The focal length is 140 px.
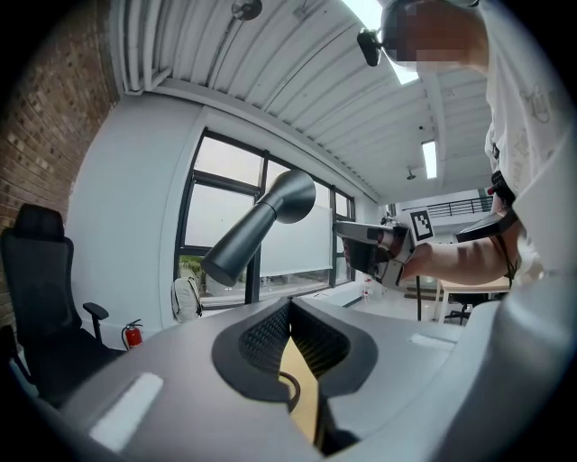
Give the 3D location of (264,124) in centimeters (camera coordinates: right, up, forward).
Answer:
(-30.0, 137.6, 150.1)

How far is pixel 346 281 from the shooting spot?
114.85 inches

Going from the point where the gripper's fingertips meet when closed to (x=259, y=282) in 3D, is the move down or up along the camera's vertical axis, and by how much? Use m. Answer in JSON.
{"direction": "down", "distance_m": 0.617}

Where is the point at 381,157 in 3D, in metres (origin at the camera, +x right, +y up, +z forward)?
(1.802, 1.401, 2.120)

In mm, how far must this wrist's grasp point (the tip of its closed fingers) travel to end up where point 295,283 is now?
2186

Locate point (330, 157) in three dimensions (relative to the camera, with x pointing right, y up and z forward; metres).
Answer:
(0.783, 1.342, 2.264)

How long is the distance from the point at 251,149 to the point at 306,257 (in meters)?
1.922

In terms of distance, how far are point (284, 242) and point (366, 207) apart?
2.607 m

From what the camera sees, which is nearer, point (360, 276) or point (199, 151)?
point (199, 151)

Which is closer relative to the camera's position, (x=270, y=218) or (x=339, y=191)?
(x=270, y=218)

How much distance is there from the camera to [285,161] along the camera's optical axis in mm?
2148

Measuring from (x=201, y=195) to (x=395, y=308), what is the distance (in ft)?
12.038

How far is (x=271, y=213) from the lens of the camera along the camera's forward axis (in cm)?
21.5

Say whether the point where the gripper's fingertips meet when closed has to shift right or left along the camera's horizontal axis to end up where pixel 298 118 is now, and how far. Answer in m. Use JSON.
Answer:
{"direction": "right", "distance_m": 0.148}

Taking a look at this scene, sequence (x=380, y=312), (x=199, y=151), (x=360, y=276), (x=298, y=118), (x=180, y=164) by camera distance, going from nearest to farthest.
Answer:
1. (x=180, y=164)
2. (x=199, y=151)
3. (x=298, y=118)
4. (x=380, y=312)
5. (x=360, y=276)

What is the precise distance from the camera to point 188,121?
1.027m

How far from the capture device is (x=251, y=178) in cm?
179.1

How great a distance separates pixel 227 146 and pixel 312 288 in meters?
2.607

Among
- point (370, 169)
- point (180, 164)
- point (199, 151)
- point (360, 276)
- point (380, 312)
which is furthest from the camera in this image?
point (360, 276)

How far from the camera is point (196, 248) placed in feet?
4.161

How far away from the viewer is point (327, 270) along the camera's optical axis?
2.647m

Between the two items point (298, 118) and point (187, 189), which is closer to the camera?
point (187, 189)

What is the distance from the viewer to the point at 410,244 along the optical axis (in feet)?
0.615

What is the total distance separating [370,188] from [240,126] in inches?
137.37

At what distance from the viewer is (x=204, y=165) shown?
1.405 metres

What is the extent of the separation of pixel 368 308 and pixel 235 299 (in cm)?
239.8

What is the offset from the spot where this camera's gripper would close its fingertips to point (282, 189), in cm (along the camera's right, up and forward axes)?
(-1.8, 13.7, 15.6)
